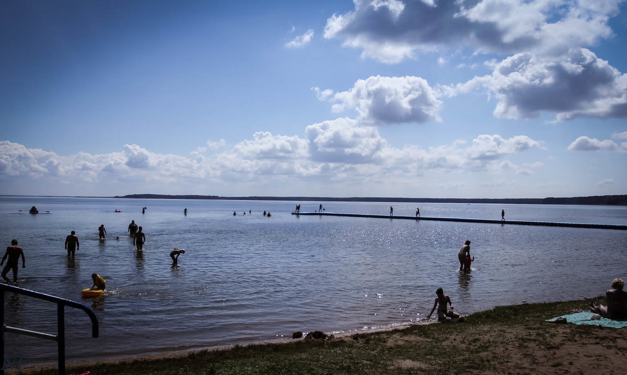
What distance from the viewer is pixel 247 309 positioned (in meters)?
13.2

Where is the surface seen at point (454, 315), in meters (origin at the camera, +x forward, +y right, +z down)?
(11.80, 4.31, 3.91)

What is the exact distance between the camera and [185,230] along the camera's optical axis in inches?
1966

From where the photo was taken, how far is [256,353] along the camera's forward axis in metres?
8.66

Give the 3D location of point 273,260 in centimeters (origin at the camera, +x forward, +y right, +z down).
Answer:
(2439, -252, 459)

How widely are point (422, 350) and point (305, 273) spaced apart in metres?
11.8

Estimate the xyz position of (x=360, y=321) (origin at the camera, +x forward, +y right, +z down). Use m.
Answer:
(12.08, 1.48, 4.18)

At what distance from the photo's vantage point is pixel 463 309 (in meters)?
13.4

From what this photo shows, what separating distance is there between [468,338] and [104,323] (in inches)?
398

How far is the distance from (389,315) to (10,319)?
1155 centimetres

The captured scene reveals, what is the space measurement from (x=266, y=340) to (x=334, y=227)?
4500 cm

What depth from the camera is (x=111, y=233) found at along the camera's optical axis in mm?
44625

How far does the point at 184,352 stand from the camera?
931 centimetres

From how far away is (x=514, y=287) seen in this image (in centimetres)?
1702

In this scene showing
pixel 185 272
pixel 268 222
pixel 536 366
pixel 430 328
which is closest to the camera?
pixel 536 366

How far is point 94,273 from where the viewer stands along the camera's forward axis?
14695 mm

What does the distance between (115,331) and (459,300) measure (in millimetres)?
11812

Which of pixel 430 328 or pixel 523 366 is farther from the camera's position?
pixel 430 328

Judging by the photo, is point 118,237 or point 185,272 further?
point 118,237

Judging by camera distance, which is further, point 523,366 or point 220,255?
point 220,255

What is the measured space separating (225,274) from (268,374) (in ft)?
42.3

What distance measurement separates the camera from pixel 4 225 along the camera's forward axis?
51.2m

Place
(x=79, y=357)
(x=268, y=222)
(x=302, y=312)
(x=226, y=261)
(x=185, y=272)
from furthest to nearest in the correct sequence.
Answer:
1. (x=268, y=222)
2. (x=226, y=261)
3. (x=185, y=272)
4. (x=302, y=312)
5. (x=79, y=357)
